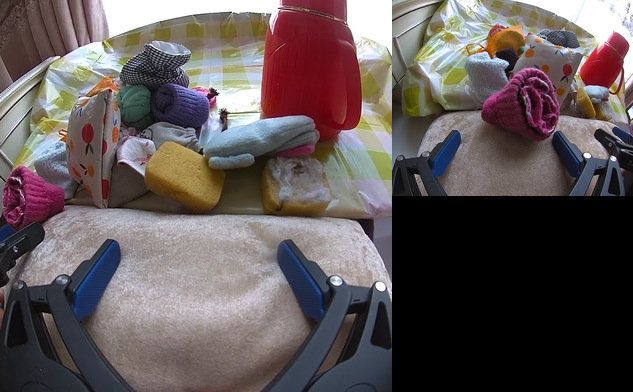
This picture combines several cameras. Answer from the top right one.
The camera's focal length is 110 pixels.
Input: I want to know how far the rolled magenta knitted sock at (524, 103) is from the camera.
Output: About 3.4 inches
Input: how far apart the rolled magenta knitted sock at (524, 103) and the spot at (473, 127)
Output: About 2.9 inches
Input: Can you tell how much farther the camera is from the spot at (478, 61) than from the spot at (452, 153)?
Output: About 2.5 inches
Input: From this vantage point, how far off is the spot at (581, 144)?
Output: About 4.1 inches
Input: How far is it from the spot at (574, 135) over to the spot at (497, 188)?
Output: About 4.2 inches
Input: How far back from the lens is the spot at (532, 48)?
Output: About 6.6 inches
